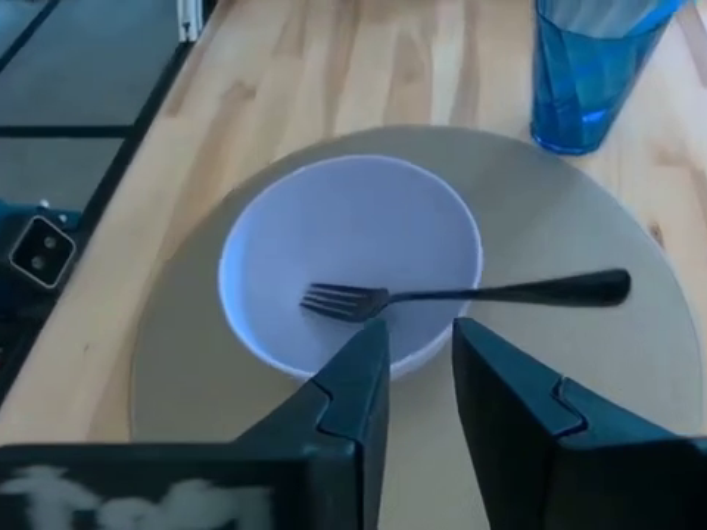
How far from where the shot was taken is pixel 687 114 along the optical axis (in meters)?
0.387

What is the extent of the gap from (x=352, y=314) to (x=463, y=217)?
0.093m

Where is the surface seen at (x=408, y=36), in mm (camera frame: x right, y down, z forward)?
(59, -243, 502)

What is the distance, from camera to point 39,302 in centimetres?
37.5

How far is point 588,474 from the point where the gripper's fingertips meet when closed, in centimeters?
5.9

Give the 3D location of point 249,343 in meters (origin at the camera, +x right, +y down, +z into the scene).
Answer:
(-0.053, 0.040, 0.250)

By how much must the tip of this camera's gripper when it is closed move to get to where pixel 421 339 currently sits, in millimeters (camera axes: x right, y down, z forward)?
(23, 26, 173)

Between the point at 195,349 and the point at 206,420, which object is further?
the point at 195,349

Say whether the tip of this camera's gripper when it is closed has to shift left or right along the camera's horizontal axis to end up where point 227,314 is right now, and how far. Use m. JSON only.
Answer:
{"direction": "left", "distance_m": 0.084}

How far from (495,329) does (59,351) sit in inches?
12.17

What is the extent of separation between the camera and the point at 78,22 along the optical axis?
7.771 feet

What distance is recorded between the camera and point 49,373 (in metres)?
0.349

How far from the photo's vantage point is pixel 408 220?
1.031 ft

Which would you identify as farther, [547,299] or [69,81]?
[69,81]

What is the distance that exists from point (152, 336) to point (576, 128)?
1.152 ft

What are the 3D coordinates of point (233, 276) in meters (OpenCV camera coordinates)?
(-0.069, 0.006, 0.284)

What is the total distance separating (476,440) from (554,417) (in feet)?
0.096

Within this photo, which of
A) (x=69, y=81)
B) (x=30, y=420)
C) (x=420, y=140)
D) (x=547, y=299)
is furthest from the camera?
(x=69, y=81)

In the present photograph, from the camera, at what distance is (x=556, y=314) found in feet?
1.019

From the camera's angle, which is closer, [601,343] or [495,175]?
[601,343]

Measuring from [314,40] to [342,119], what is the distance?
0.138 meters

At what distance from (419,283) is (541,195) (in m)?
0.132

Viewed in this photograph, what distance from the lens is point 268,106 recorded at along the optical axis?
47.3 cm

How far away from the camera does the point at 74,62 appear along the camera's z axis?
2.180m

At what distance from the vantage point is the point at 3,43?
7.758ft

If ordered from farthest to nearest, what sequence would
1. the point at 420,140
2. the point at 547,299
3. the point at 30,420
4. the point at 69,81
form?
the point at 69,81, the point at 420,140, the point at 30,420, the point at 547,299

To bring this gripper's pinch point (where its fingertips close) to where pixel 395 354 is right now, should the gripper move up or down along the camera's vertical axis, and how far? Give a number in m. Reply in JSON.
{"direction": "down", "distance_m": 0.037}
